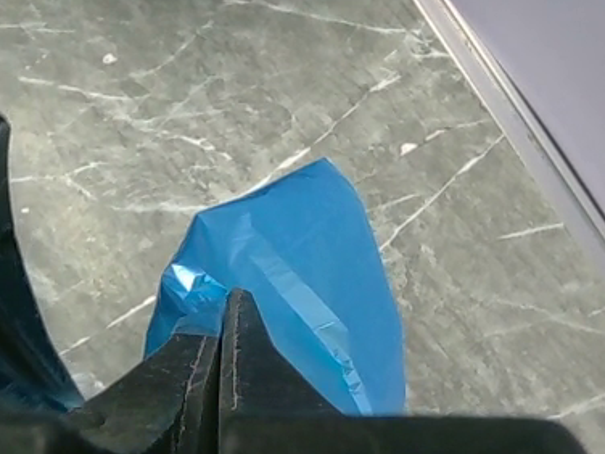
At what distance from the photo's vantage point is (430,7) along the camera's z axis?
58.2cm

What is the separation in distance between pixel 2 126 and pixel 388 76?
445 millimetres

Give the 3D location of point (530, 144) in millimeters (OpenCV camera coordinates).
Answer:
(201, -74, 578)

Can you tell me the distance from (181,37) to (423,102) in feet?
0.699

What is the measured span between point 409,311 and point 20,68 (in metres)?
0.351

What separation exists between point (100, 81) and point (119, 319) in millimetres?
183

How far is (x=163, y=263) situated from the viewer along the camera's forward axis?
1.496 ft

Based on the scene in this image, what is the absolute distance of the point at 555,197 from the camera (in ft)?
1.878

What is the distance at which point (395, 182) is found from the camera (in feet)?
1.730

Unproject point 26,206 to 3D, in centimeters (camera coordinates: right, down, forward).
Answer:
(-19.7, -1.4, 43.6)

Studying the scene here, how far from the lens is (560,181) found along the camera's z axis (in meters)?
0.580

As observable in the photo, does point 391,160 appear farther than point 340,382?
Yes

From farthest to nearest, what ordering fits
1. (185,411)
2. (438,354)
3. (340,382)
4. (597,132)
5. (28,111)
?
(597,132) > (438,354) > (28,111) > (340,382) > (185,411)

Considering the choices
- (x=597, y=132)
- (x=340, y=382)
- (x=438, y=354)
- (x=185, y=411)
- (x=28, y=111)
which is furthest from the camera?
(x=597, y=132)

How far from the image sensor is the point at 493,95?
579 mm

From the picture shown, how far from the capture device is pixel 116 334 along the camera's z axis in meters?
0.434

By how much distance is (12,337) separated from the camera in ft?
0.586

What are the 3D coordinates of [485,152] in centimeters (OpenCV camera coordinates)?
(15.7, -6.5, 56.0)

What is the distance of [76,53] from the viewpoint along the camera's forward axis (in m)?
0.474

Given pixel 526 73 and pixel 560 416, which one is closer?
pixel 560 416

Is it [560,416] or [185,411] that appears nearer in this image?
[185,411]

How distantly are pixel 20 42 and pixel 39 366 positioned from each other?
0.354m

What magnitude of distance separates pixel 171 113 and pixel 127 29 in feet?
0.255
